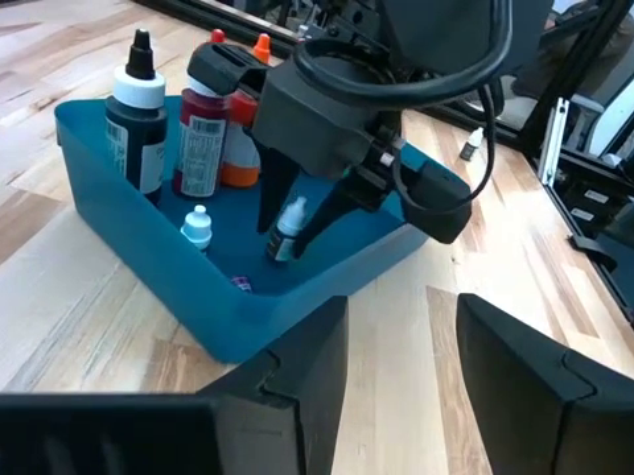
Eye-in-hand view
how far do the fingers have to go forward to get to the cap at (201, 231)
approximately 14.3 cm
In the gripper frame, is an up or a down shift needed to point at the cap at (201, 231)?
down
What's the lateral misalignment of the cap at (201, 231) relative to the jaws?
10.9 cm left
